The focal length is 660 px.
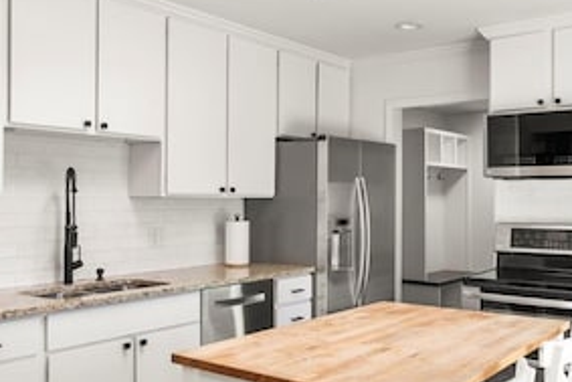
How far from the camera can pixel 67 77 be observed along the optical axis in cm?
343

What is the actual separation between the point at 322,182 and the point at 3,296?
195 centimetres

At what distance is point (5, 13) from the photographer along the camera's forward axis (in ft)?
10.5

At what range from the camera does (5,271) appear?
3.47 m

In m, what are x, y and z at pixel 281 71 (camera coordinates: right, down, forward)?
(-0.01, -0.82, 4.69)

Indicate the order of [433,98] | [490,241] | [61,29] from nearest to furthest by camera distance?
[61,29]
[433,98]
[490,241]

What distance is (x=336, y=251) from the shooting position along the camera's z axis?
4.37m

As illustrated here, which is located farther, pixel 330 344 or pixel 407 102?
pixel 407 102

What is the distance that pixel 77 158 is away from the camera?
150 inches

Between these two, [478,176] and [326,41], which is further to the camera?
[478,176]

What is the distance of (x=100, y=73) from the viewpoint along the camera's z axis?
357cm

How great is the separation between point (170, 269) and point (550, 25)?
9.06 feet

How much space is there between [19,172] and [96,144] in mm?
470

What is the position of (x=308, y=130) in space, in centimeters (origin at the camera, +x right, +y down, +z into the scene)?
(18, -44, 491)

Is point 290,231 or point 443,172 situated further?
point 443,172

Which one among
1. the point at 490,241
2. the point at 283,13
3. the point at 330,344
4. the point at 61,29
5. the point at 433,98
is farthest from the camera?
the point at 490,241

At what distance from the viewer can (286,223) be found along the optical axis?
4.48m

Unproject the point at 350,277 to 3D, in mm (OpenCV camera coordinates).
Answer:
(452, 596, 4475)

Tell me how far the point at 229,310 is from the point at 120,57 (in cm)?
147

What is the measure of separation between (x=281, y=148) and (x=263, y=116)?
0.25 metres

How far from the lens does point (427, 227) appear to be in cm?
525

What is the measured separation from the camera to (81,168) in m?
3.82

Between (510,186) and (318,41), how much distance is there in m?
1.66
